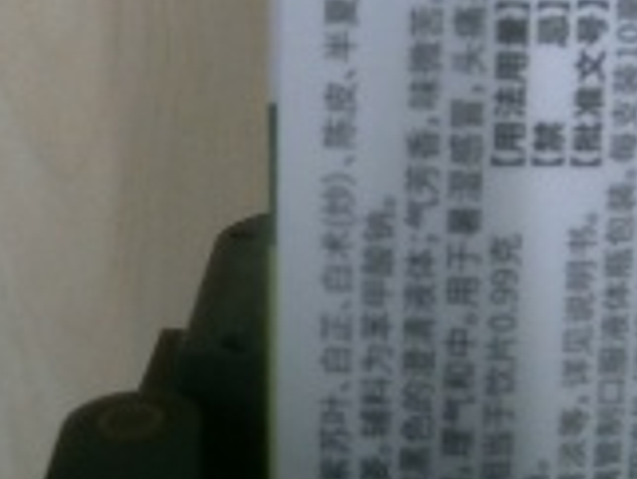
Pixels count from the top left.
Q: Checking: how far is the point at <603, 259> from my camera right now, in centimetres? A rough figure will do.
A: 6 cm
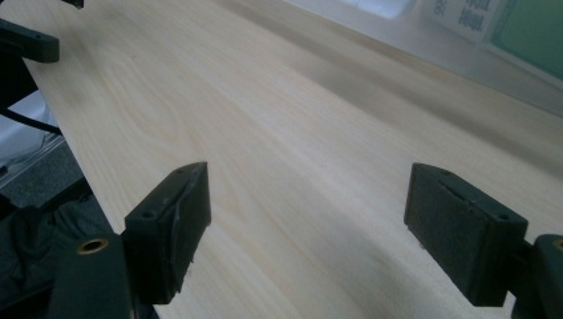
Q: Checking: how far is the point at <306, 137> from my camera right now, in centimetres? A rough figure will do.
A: 18 cm
